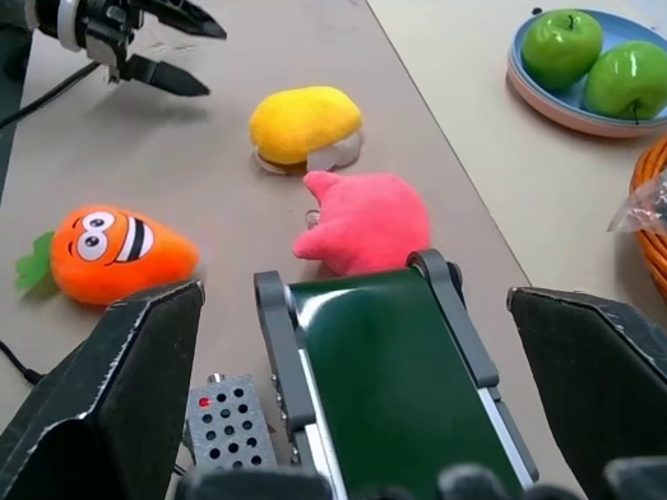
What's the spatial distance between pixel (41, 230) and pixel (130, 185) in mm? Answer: 73 millimeters
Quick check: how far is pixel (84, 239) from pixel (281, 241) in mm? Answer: 135 millimeters
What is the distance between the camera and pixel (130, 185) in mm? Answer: 393 millimeters
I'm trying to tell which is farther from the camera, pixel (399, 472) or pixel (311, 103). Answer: Pixel (311, 103)
